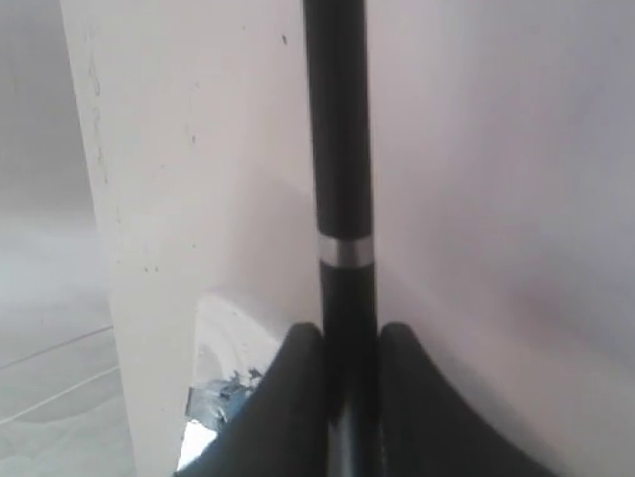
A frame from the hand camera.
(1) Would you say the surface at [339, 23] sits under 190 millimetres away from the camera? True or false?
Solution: true
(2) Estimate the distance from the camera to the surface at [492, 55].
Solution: around 109 millimetres
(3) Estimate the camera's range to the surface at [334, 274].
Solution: around 101 millimetres
